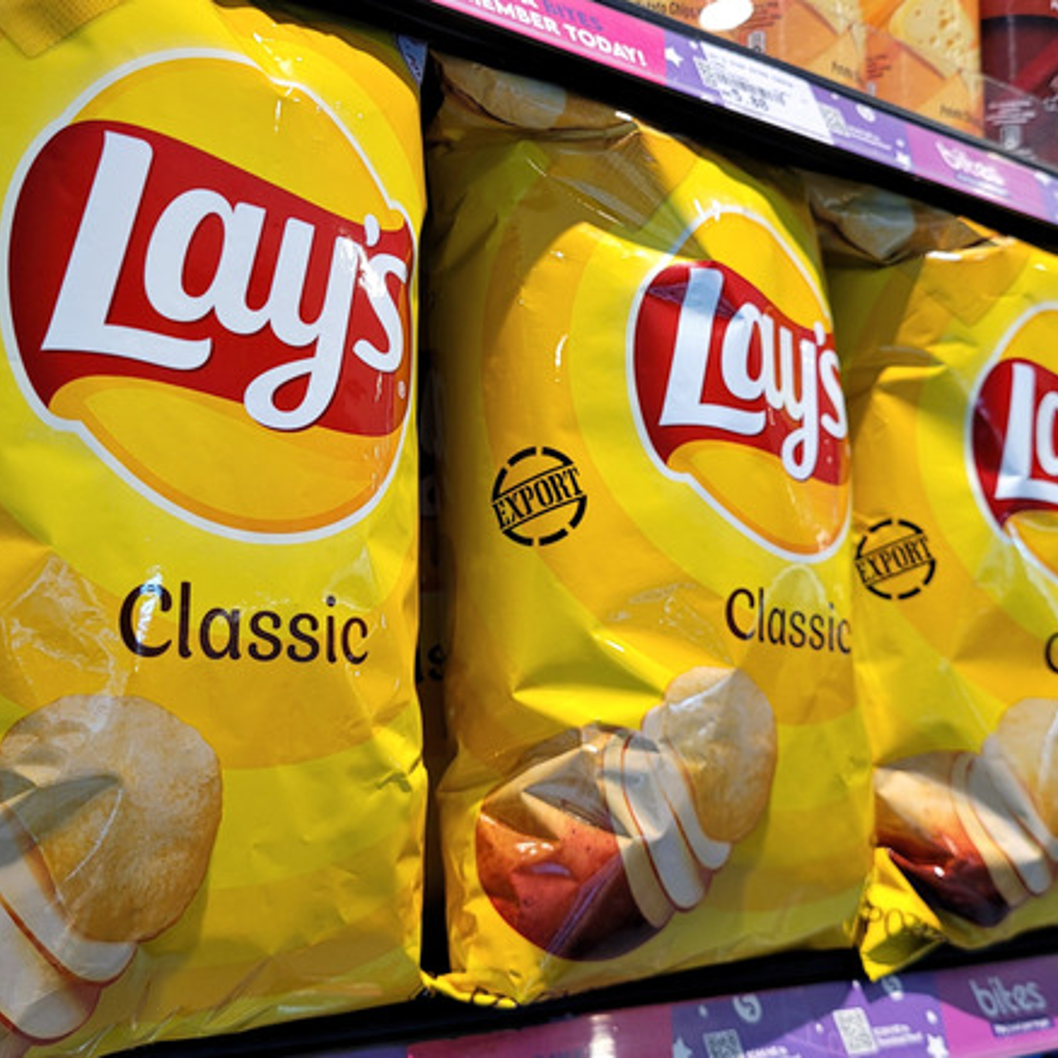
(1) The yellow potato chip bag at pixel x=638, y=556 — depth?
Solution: Close to 0.547 metres.
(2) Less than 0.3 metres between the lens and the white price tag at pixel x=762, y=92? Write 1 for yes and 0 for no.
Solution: 0
